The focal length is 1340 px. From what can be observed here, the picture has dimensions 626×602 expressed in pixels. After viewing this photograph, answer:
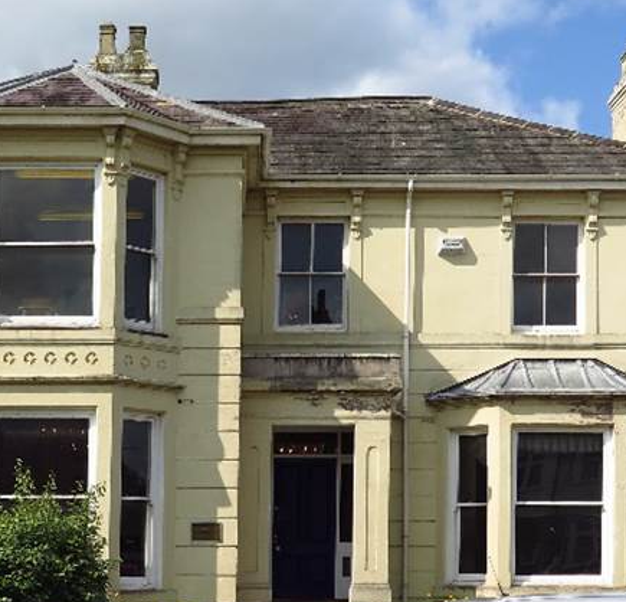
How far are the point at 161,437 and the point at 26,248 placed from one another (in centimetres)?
280

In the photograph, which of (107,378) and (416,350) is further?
(416,350)

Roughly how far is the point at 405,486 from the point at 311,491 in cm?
141

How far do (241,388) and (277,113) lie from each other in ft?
18.6

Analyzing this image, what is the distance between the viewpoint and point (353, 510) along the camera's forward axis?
1760 cm

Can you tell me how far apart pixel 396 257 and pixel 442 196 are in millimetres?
1059

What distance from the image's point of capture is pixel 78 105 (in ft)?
51.9

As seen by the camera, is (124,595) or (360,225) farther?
(360,225)

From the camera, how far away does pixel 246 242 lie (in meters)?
18.9

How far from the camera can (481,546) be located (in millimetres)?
18024

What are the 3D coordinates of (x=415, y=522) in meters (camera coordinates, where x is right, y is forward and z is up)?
(1.40, 18.27, -3.02)

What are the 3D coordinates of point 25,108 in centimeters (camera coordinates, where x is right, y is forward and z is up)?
(-335, 1566, 223)

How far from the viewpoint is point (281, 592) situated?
18570 millimetres

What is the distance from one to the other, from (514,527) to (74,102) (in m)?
7.79

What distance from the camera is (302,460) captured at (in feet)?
61.7

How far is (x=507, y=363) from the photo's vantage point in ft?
60.5

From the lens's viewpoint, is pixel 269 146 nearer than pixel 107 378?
No

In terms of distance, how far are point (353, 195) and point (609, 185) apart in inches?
138

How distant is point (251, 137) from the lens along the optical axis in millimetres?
16621

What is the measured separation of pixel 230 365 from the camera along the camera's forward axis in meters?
16.5

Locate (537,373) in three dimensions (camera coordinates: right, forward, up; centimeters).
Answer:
(300, 1803, -97)
